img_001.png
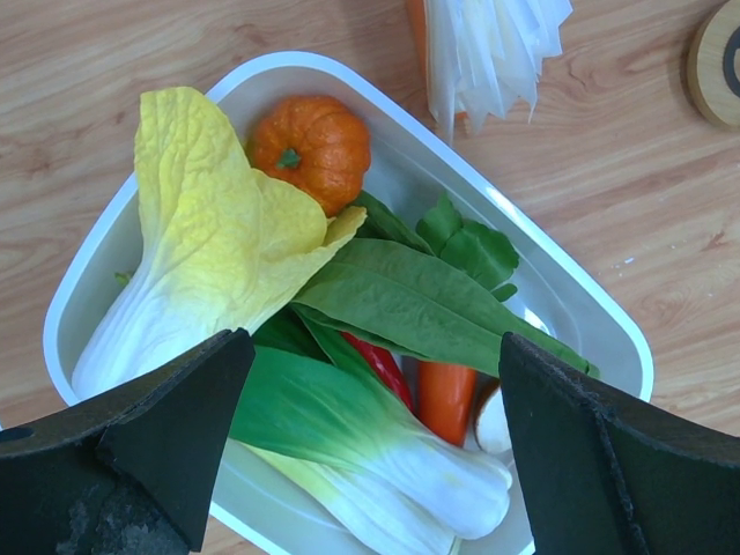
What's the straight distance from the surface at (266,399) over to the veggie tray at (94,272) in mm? 134
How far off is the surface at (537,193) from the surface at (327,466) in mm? 264
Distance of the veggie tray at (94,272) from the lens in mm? 312
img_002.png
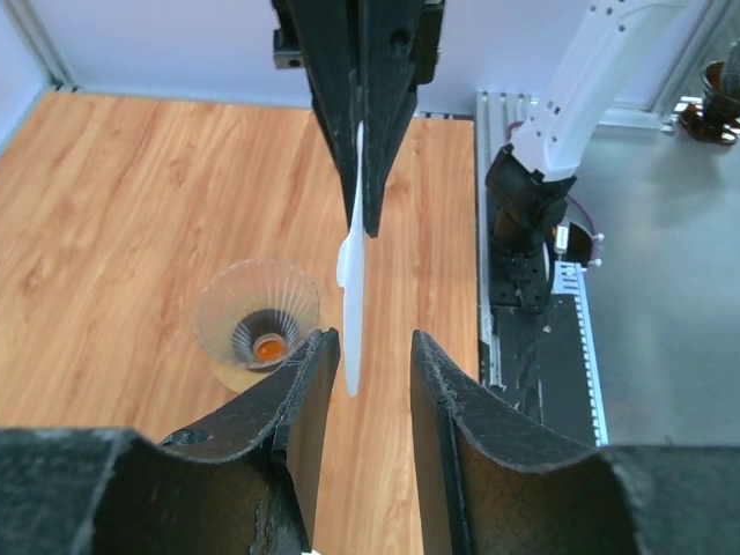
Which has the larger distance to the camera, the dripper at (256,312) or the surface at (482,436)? dripper at (256,312)
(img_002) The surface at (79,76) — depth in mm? 885
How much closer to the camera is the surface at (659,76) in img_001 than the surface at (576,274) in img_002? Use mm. 246
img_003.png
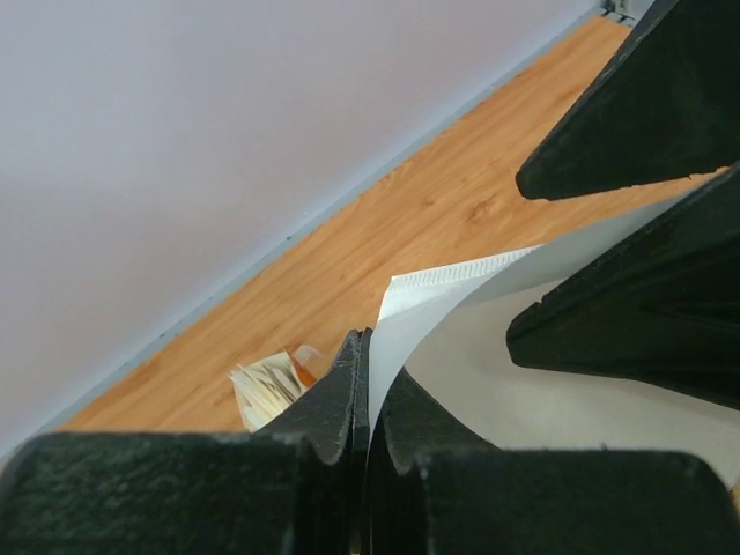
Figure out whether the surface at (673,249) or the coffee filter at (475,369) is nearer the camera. surface at (673,249)
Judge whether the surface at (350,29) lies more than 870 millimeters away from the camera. nope
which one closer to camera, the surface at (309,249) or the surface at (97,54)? surface at (97,54)
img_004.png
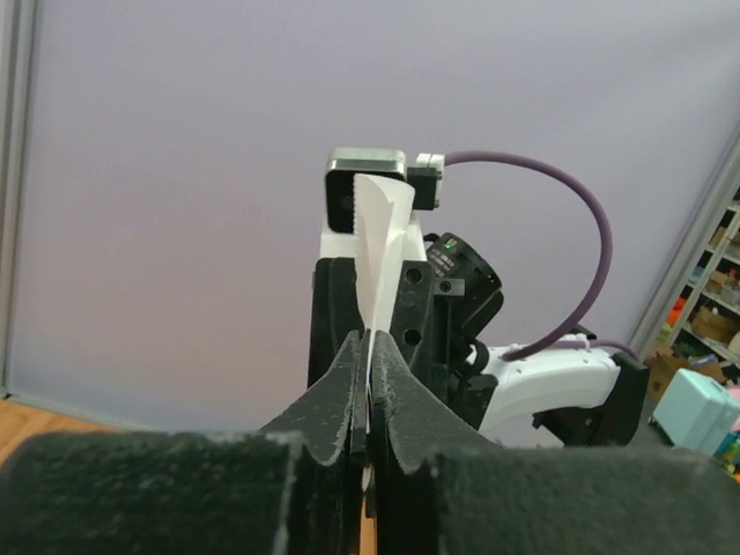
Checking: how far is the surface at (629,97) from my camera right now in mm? 724
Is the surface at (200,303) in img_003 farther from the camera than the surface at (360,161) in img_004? yep
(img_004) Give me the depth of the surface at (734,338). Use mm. 4189
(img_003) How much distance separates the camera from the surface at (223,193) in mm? 628
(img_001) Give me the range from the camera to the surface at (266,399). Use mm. 323
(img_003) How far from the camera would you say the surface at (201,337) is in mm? 674
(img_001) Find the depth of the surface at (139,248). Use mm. 340
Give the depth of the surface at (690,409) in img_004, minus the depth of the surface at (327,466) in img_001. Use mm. 2884
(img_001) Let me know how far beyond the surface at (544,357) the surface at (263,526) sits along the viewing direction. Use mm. 221
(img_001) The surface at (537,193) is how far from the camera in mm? 393
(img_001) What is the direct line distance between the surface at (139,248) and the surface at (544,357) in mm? 300
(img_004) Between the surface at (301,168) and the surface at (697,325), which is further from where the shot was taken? surface at (697,325)
